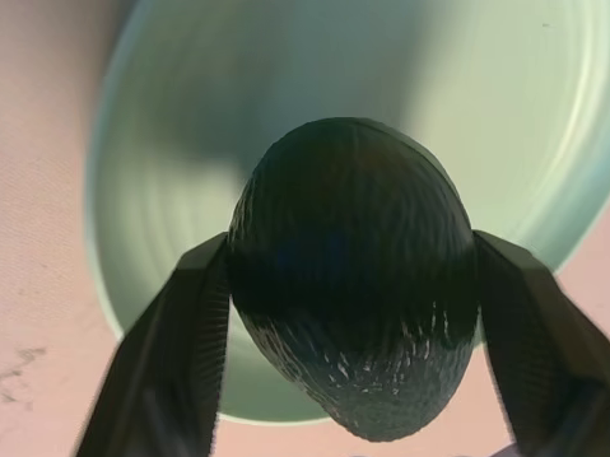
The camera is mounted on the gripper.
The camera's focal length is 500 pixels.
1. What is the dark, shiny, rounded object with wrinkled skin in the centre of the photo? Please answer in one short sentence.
It is an avocado.
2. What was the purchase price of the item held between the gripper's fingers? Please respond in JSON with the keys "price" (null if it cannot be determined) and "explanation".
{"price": null, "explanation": "The purchase price cannot be determined from the photo."}
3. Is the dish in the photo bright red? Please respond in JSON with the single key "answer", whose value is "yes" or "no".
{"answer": "no"}
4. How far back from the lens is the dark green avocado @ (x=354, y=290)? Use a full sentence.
The photo places the dark green avocado @ (x=354, y=290) at a depth of 0.098 m.
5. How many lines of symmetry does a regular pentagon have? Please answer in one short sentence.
A regular pentagon has five lines of symmetry.
